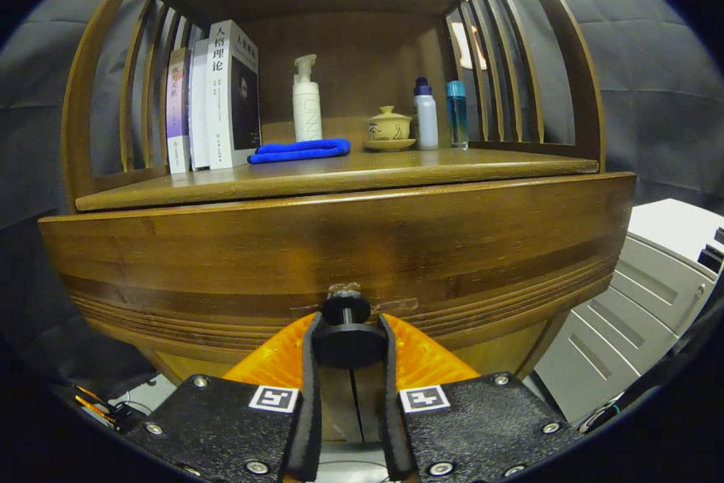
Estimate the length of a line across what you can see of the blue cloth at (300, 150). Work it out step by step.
Actual size ~ 14.0 cm
Endpoints: (251, 155), (349, 146)
Apparent size = sqrt((349 - 251)**2 + (155 - 146)**2) = 98 px
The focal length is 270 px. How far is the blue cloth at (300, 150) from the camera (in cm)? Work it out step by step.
Distance = focal length * actual size / apparent size = 270 * 14.0 / 98 = 38.6 cm
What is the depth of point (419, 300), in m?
0.159
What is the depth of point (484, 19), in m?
0.313
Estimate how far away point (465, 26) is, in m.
0.368
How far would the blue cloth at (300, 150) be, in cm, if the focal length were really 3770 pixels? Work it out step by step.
Distance = focal length * actual size / apparent size = 3770 * 14.0 / 98 = 538.6 cm
